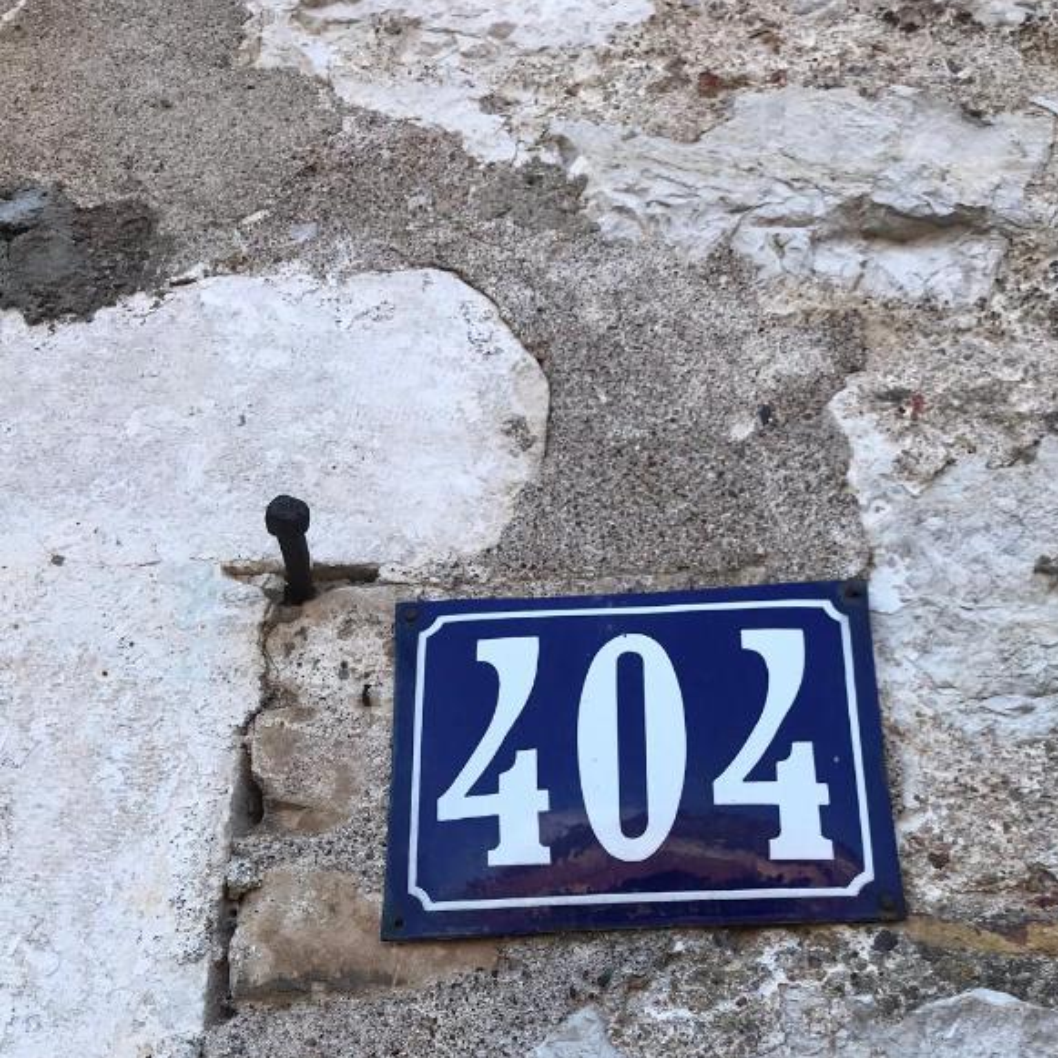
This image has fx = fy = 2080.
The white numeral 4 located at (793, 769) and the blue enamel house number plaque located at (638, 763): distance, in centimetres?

5.6

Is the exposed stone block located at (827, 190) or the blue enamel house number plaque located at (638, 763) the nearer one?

blue enamel house number plaque

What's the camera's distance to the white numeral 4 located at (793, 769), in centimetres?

75.6

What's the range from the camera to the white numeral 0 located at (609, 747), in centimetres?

75.9

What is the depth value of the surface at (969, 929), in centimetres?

73.4

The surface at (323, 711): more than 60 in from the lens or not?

No.

